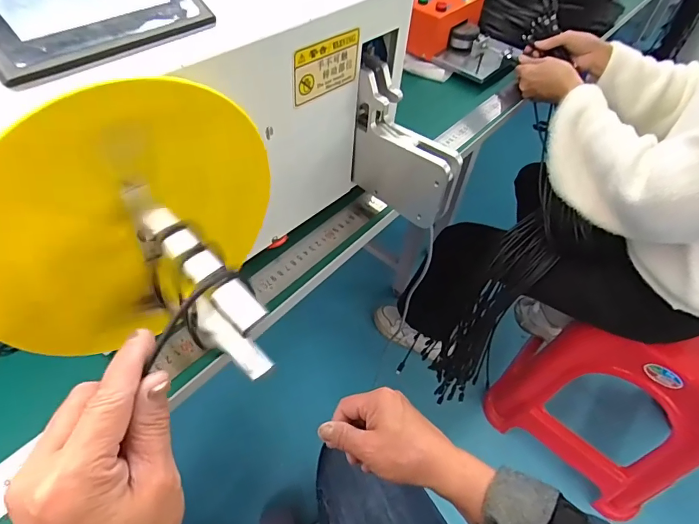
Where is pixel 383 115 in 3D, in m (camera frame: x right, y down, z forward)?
(0.037, -0.161, 0.472)

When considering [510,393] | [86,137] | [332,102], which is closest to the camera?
[86,137]

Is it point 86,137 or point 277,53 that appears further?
point 277,53

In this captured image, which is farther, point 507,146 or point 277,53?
point 507,146

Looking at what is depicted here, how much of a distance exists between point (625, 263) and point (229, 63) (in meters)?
0.683

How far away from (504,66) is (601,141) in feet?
0.762

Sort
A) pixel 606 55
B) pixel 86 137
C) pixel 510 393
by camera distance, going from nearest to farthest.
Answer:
pixel 86 137 → pixel 606 55 → pixel 510 393

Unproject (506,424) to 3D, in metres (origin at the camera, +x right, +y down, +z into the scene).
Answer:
(0.405, 0.420, 1.112)

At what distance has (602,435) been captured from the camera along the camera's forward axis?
1.206 metres

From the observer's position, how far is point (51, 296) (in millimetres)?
251

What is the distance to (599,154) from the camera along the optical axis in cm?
63.2

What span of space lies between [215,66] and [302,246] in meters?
0.235

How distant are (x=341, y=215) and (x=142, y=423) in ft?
1.245

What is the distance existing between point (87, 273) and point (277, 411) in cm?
83.3

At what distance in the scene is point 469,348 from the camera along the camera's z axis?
0.940m

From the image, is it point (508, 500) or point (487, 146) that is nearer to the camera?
point (508, 500)

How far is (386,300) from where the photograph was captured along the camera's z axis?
4.476ft

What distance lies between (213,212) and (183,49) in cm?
11.1

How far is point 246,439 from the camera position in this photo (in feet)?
3.254

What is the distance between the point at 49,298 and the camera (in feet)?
0.821

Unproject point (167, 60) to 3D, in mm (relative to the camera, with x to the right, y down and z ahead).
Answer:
(-119, -132, 282)

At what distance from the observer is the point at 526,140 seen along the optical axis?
106.7cm

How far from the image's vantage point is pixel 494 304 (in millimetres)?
868
